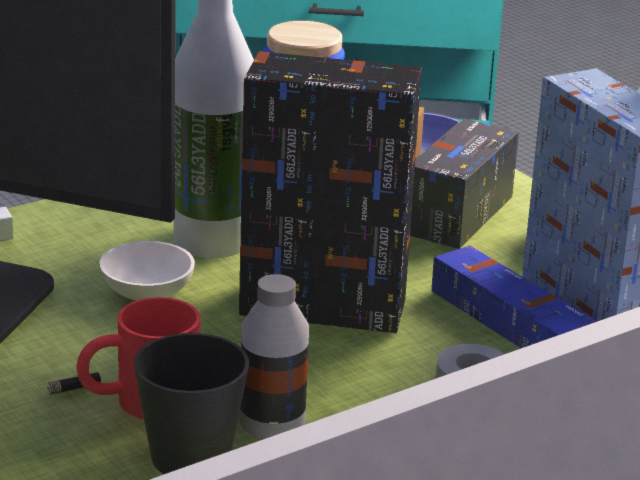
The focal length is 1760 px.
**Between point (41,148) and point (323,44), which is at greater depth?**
point (323,44)

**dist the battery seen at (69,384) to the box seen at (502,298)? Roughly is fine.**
roughly 0.4 m

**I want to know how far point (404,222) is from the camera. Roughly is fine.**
roughly 1.5 m

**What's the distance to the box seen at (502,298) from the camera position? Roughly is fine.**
roughly 1.6 m

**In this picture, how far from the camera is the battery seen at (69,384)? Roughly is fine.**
roughly 1.5 m

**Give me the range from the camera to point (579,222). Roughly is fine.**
roughly 1.6 m

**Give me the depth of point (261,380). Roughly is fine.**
roughly 1.4 m

